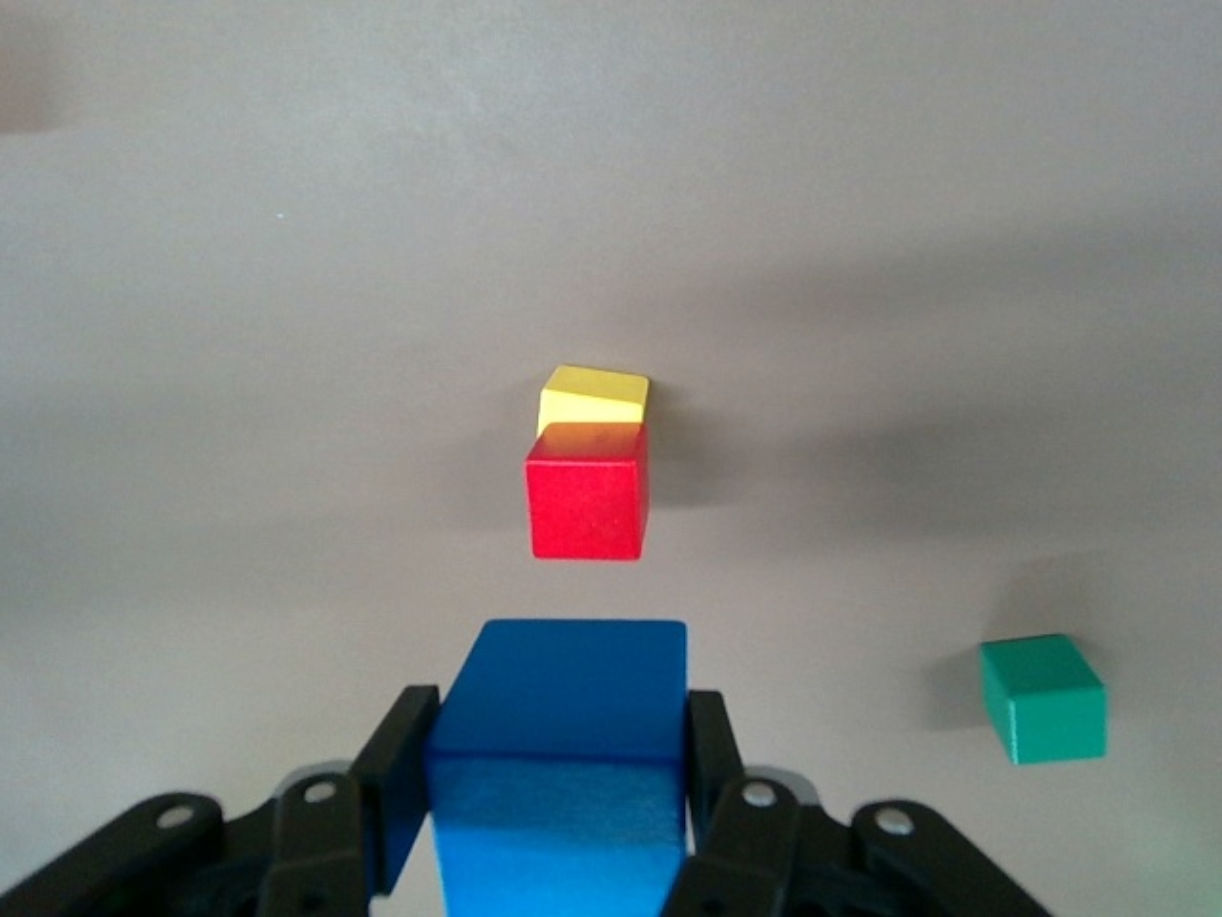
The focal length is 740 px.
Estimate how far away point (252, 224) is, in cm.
38.5
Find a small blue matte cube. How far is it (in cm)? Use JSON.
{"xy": [556, 736], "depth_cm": 14.0}
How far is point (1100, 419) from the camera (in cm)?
37.8
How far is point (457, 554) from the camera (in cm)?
45.1
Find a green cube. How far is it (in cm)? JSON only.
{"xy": [1043, 698], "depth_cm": 39.4}
